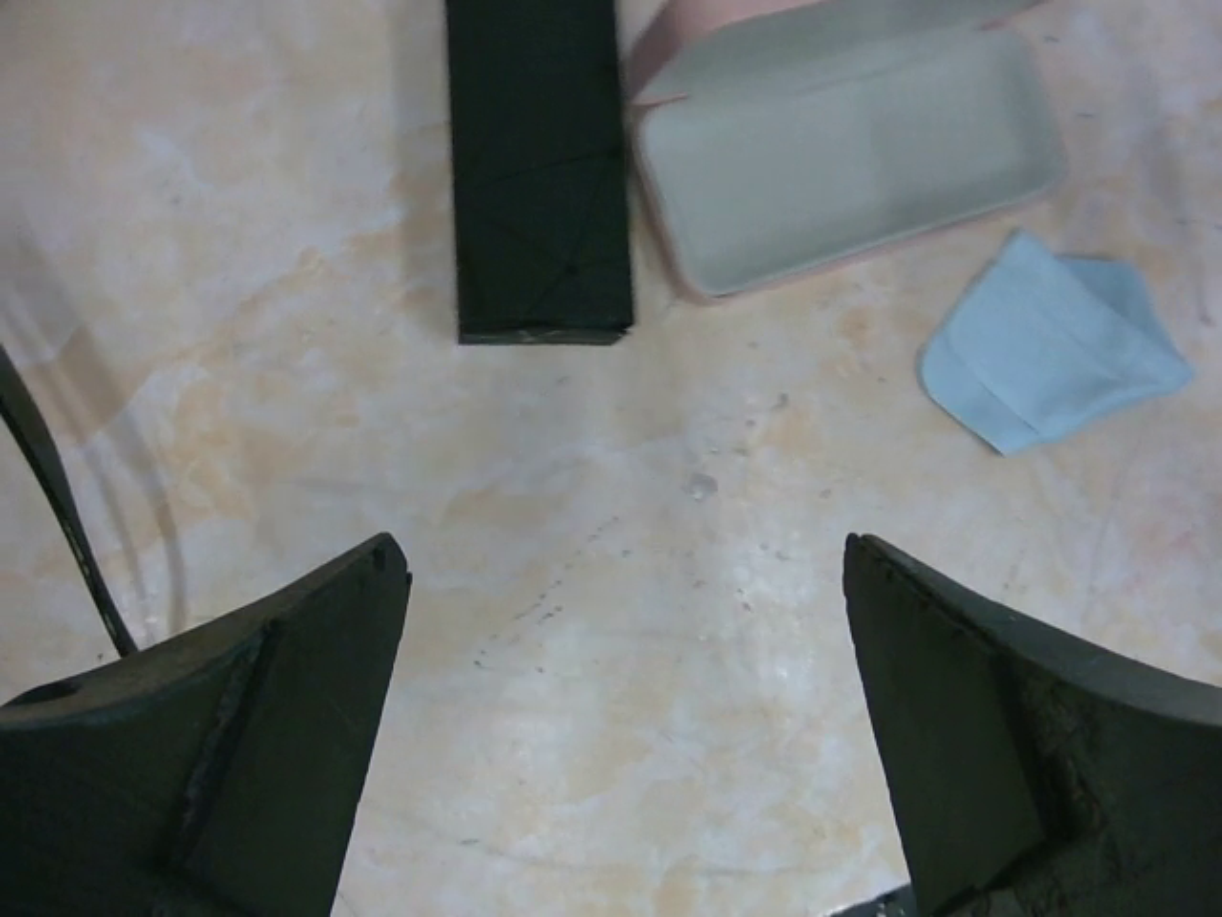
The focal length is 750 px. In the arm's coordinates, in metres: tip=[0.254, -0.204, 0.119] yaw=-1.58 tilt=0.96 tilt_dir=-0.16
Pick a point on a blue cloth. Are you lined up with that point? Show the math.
Blue cloth: pixel (1054, 342)
Going straight down, the gripper lands at: (563, 539)
Offset right in the image ≈ 0.193 m
Offset up in the image ≈ 0.075 m
Image right, in the arm's axes = (cos(yaw), sin(yaw)) = (cos(-1.58), sin(-1.58)) = (-0.009, -1.000)
Image up, in the arm's axes = (-sin(yaw), cos(yaw)) = (1.000, -0.009)
Move = offset right * image right + offset up * image up = 0.193 * (-0.009, -1.000) + 0.075 * (1.000, -0.009) = (0.073, -0.194) m
New position = tip + move = (0.254, -0.204) + (0.073, -0.194) = (0.327, -0.398) m
Distance to move = sqrt(0.073^2 + (-0.194)^2) = 0.207 m
Lined up (within 0.02 m)? 0.207 >= 0.02, so no
